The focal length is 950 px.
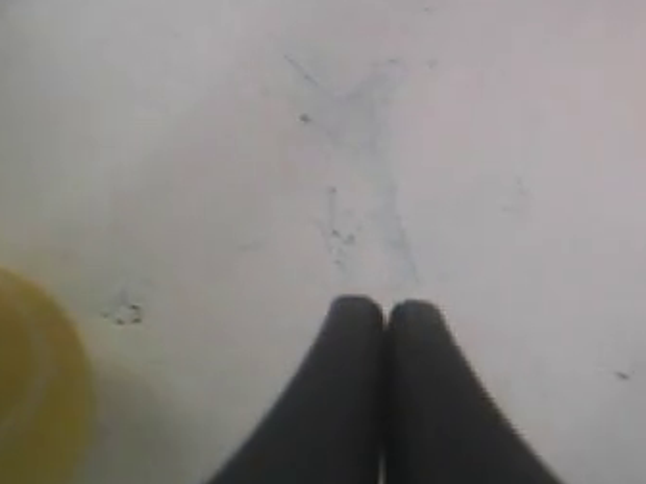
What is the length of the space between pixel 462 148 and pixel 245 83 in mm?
52

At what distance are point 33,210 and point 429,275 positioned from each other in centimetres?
9.1

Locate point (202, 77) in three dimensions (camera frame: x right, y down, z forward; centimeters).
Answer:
(-2.8, -3.8, 21.8)

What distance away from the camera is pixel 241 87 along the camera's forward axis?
21.7cm

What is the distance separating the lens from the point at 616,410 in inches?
8.18

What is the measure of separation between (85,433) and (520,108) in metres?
0.117

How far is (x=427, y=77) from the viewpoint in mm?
213

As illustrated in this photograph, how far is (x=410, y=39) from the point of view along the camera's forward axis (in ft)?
0.699

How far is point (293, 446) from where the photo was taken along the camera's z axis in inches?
3.34

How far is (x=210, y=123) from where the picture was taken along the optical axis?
0.217m

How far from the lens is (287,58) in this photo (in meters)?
0.216

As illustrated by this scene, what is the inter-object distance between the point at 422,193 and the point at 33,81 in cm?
9.3

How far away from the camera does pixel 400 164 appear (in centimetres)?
21.3

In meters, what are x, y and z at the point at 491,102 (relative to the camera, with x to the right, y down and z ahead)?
(0.038, -0.031, 0.211)

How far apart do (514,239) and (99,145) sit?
0.317 ft

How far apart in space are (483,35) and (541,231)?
4.6 centimetres

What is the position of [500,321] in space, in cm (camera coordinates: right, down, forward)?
(3.9, 1.7, 21.0)

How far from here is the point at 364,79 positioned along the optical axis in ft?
0.702
